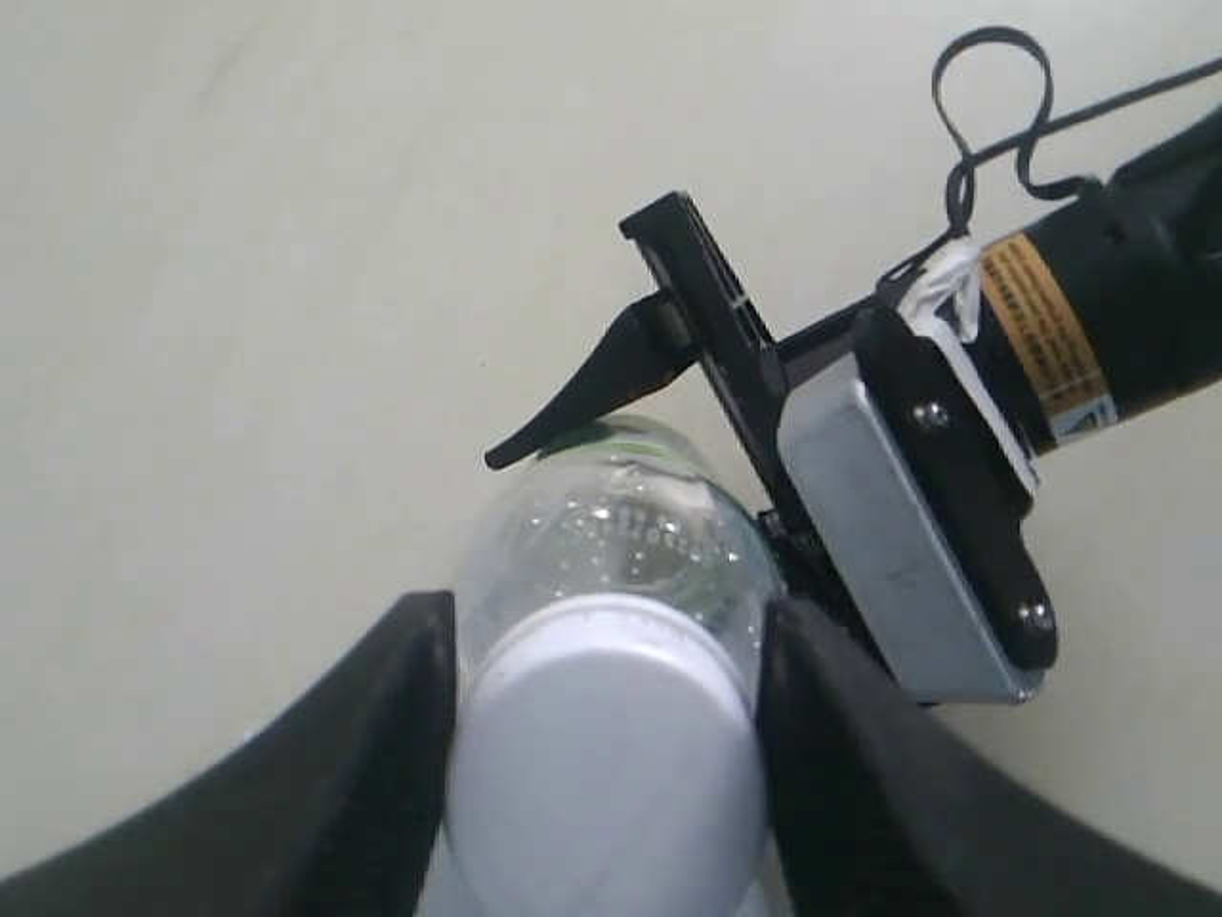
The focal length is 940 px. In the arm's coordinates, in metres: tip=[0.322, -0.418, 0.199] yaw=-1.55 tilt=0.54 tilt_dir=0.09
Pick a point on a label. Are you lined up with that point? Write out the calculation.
Label: at (1033, 310)
Spot straight below the gripper: (638, 618)
Offset right in the picture ≈ 0.101 m
Offset up in the picture ≈ 0.079 m
Picture right, in the arm's axes = (cos(yaw), sin(yaw)) = (cos(-1.55), sin(-1.55)) = (0.021, -1.000)
Picture up, in the arm's axes = (-sin(yaw), cos(yaw)) = (1.000, 0.021)
Move = offset right × picture right + offset up × picture up = 0.101 × (0.021, -1.000) + 0.079 × (1.000, 0.021) = (0.081, -0.099) m
Goal = tip + move = (0.322, -0.418) + (0.081, -0.099) = (0.403, -0.517) m
Length of the move = √(0.081² + (-0.099)²) = 0.128 m
Lined up (within 0.02 m)? 0.128 ≥ 0.02, so no
